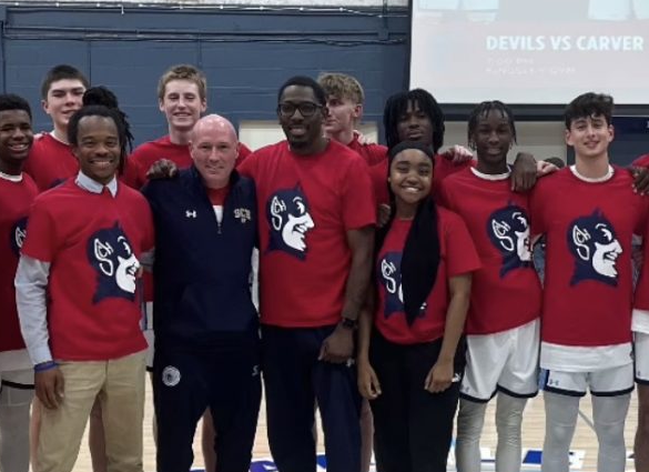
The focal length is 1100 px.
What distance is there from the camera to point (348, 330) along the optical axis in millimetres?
3554

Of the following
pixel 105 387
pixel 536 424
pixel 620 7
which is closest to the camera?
pixel 105 387

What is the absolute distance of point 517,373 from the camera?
3.63 meters

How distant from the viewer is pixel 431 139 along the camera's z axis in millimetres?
3788

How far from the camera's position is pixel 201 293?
3.63m

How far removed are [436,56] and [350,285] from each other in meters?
6.94

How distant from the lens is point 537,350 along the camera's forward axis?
366cm

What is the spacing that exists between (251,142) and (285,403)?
7.37 m

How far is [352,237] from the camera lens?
3.58m

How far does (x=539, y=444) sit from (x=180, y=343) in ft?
8.84

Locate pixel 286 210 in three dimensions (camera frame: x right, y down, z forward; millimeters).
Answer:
(-120, -82, 3631)

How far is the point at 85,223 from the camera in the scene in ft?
11.3

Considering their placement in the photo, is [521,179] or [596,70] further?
[596,70]

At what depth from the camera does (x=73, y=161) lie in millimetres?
4054

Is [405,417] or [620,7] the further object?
[620,7]

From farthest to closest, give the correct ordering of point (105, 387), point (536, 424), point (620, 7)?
point (620, 7)
point (536, 424)
point (105, 387)

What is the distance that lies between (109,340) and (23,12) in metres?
7.89

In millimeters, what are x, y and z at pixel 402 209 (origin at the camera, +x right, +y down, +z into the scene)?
(256, -87, 3620)

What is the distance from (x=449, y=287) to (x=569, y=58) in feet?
23.1

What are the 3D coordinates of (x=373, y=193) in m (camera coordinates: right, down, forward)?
(0.16, -0.14, 3.60)

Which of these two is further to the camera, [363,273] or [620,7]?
[620,7]

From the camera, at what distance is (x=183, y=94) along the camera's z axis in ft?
13.2

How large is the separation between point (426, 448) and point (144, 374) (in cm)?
94
